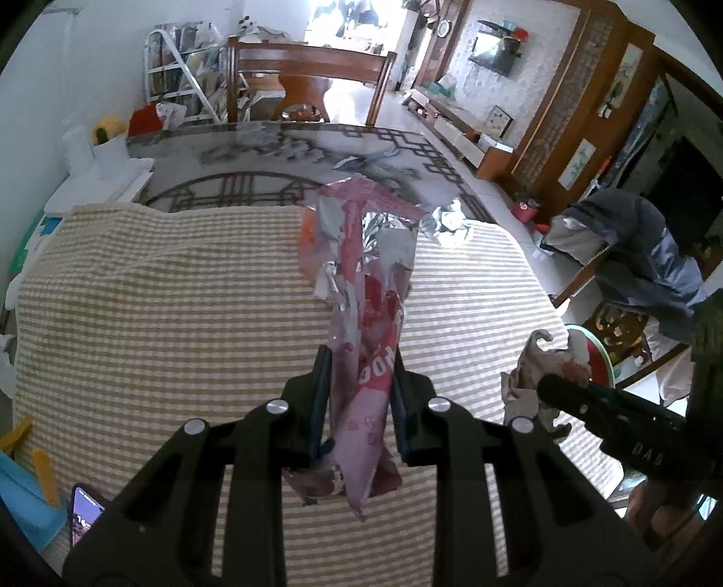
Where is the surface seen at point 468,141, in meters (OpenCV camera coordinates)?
(1.071, -1.403, 2.335)

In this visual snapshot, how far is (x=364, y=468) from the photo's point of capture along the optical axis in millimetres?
80

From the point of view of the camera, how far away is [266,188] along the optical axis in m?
0.38

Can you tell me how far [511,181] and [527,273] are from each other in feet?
7.89

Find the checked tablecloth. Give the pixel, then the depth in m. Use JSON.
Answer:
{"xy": [158, 316], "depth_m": 0.226}

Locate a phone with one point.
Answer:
(86, 519)

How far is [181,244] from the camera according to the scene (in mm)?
281

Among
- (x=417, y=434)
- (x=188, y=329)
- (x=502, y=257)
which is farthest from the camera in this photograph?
(x=502, y=257)

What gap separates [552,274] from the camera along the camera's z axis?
1745 millimetres

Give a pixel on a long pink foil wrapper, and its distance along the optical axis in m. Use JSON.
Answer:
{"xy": [368, 307], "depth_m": 0.111}

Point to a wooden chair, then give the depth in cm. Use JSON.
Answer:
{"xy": [307, 86], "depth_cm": 54.8}

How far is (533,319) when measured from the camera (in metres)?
0.34

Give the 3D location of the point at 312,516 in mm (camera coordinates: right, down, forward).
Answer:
(-38, 183, 158)

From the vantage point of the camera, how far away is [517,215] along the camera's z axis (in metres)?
2.05

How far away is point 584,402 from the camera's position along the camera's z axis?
0.11 meters

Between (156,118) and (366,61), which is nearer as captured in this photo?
(366,61)

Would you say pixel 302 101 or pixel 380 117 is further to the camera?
pixel 380 117

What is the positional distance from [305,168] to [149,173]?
10.46 inches

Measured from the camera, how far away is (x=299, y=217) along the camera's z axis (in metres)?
0.35

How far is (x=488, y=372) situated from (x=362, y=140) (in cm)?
51.6

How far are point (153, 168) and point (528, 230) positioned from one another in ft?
8.04
